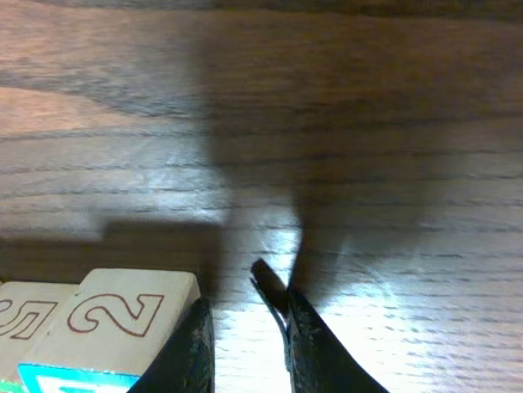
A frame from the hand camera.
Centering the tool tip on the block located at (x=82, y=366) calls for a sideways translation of 1.2 inches left.
